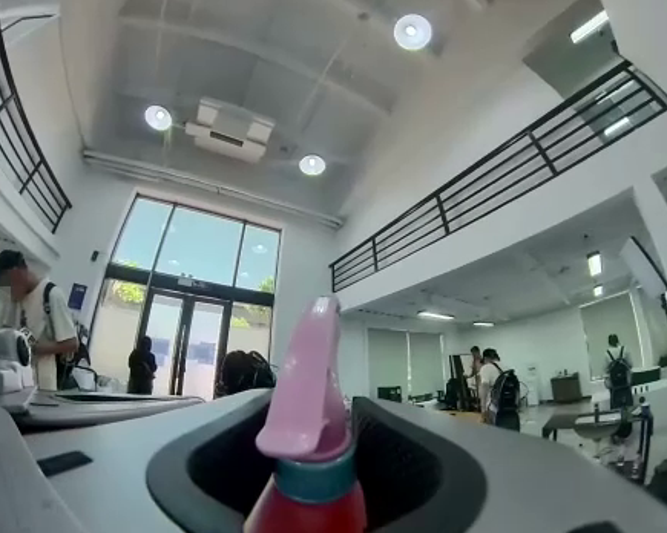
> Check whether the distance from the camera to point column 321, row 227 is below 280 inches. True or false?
True.
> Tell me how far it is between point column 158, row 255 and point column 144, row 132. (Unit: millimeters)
2491 millimeters
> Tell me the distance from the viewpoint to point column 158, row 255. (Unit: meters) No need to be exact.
Roughly 3.28 meters from the viewpoint.
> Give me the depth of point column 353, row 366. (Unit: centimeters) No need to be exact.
About 408 centimeters from the camera.
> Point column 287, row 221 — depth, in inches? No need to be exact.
Close to 179 inches.
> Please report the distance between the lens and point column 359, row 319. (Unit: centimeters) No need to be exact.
It's roughly 454 centimeters from the lens.
